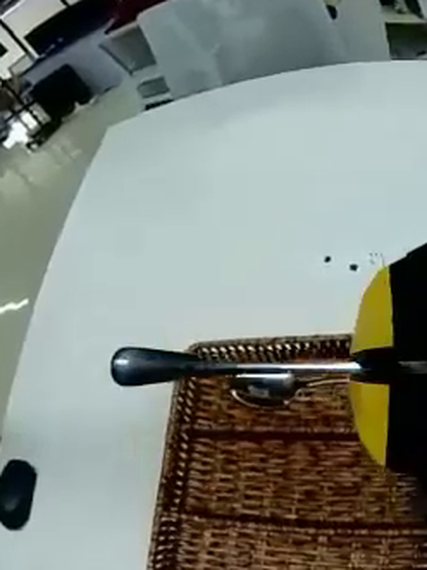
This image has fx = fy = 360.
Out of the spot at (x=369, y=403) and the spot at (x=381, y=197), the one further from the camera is the spot at (x=381, y=197).
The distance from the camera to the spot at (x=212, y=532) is 29 centimetres.
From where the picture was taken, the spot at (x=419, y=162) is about 46 centimetres away.
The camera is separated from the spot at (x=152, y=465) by 35 centimetres.
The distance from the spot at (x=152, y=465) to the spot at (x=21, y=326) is 196 centimetres.
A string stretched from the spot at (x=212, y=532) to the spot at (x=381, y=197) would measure 45 centimetres.
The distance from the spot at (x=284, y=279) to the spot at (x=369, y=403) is 34 centimetres.
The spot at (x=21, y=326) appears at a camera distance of 199 centimetres.
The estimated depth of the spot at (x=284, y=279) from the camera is 43 centimetres.
